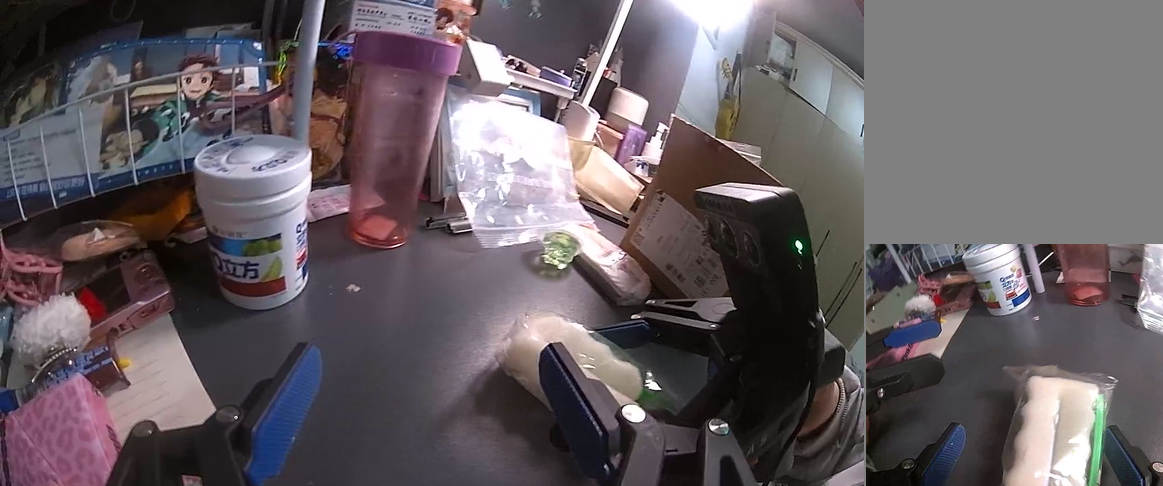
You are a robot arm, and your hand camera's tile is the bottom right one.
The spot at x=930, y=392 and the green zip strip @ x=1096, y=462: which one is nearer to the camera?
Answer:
the green zip strip @ x=1096, y=462
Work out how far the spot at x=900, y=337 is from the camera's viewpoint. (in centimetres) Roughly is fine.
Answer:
16 centimetres
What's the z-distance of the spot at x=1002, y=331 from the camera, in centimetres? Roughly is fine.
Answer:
23 centimetres
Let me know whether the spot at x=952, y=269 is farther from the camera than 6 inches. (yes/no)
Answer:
yes
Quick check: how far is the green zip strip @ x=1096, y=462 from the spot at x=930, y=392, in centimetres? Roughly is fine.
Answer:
19 centimetres
